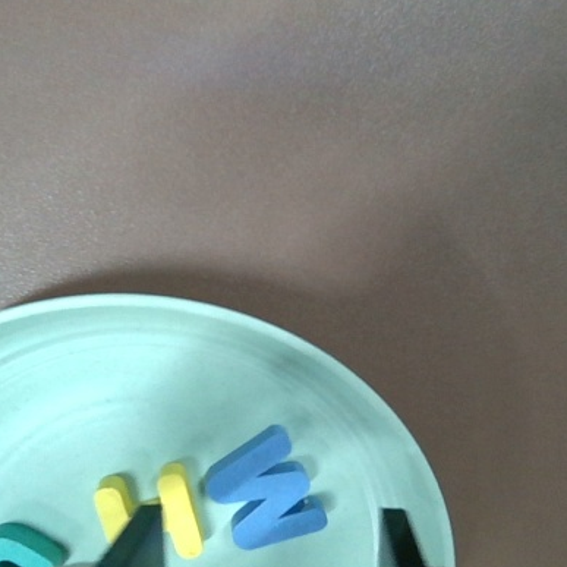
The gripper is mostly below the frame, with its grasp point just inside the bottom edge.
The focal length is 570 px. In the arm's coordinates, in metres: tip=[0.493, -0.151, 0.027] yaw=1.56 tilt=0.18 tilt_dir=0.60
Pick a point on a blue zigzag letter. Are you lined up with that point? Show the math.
Blue zigzag letter: pixel (279, 513)
Going straight down, the gripper lands at: (269, 507)
Offset right in the picture: about 0.004 m
Offset up in the picture: about -0.003 m
Picture right, in the arm's axes = (cos(yaw), sin(yaw)) = (cos(1.56), sin(1.56)) = (0.011, 1.000)
Picture up, in the arm's axes = (-sin(yaw), cos(yaw)) = (-1.000, 0.011)
Move = offset right * picture right + offset up * picture up = 0.004 * (0.011, 1.000) + (-0.003) * (-1.000, 0.011) = (0.003, 0.004) m
Goal = tip + move = (0.493, -0.151) + (0.003, 0.004) = (0.496, -0.147) m
Distance to move = sqrt(0.003^2 + 0.004^2) = 0.005 m
Lined up (within 0.02 m)? 0.005 < 0.02, so yes
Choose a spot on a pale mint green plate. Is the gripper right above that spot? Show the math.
Pale mint green plate: pixel (2, 422)
Going straight down, the gripper lands at: (269, 507)
Offset right in the picture: about -0.082 m
Offset up in the picture: about 0.033 m
Picture right, in the arm's axes = (cos(yaw), sin(yaw)) = (cos(1.56), sin(1.56)) = (0.011, 1.000)
Picture up, in the arm's axes = (-sin(yaw), cos(yaw)) = (-1.000, 0.011)
Move = offset right * picture right + offset up * picture up = -0.082 * (0.011, 1.000) + 0.033 * (-1.000, 0.011) = (-0.034, -0.082) m
Goal = tip + move = (0.493, -0.151) + (-0.034, -0.082) = (0.459, -0.233) m
Distance to move = sqrt((-0.034)^2 + (-0.082)^2) = 0.089 m
Lined up (within 0.02 m)? 0.089 >= 0.02, so no
